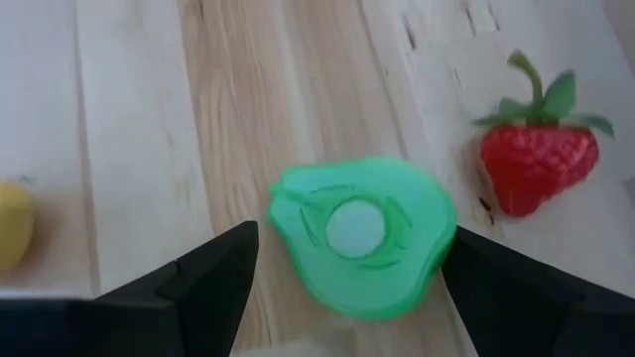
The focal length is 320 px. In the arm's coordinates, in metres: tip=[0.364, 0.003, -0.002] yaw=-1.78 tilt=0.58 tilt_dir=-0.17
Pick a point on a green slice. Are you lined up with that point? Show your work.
Green slice: pixel (362, 214)
Spot straight below the gripper: (349, 234)
Offset right in the picture ≈ 0.002 m
Offset up in the picture ≈ 0.004 m
Picture right, in the arm's axes = (cos(yaw), sin(yaw)) = (cos(-1.78), sin(-1.78)) = (-0.208, -0.978)
Picture up, in the arm's axes = (-sin(yaw), cos(yaw)) = (0.978, -0.208)
Move = offset right × picture right + offset up × picture up = 0.002 × (-0.208, -0.978) + 0.004 × (0.978, -0.208) = (0.003, -0.003) m
Target = tip + move = (0.364, 0.003) + (0.003, -0.003) = (0.367, 0.000) m
Length of the move = √(0.003² + (-0.003)²) = 0.004 m
Lined up (within 0.02 m)? 0.004 < 0.02, so yes
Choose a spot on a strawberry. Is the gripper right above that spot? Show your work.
Strawberry: pixel (539, 144)
Spot straight below the gripper: (349, 234)
Offset right in the picture ≈ 0.057 m
Offset up in the picture ≈ 0.025 m
Picture right, in the arm's axes = (cos(yaw), sin(yaw)) = (cos(-1.78), sin(-1.78)) = (-0.208, -0.978)
Picture up, in the arm's axes = (-sin(yaw), cos(yaw)) = (0.978, -0.208)
Move = offset right × picture right + offset up × picture up = 0.057 × (-0.208, -0.978) + 0.025 × (0.978, -0.208) = (0.013, -0.061) m
Target = tip + move = (0.364, 0.003) + (0.013, -0.061) = (0.377, -0.058) m
Length of the move = √(0.013² + (-0.061)²) = 0.062 m
Lined up (within 0.02 m)? 0.062 ≥ 0.02, so no
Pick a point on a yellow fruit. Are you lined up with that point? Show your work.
Yellow fruit: pixel (16, 207)
Spot straight below the gripper: (349, 234)
Offset right in the picture ≈ -0.104 m
Offset up in the picture ≈ 0.008 m
Picture right, in the arm's axes = (cos(yaw), sin(yaw)) = (cos(-1.78), sin(-1.78)) = (-0.208, -0.978)
Picture up, in the arm's axes = (-sin(yaw), cos(yaw)) = (0.978, -0.208)
Move = offset right × picture right + offset up × picture up = -0.104 × (-0.208, -0.978) + 0.008 × (0.978, -0.208) = (0.029, 0.100) m
Target = tip + move = (0.364, 0.003) + (0.029, 0.100) = (0.393, 0.103) m
Length of the move = √(0.029² + 0.100²) = 0.104 m
Lined up (within 0.02 m)? 0.104 ≥ 0.02, so no
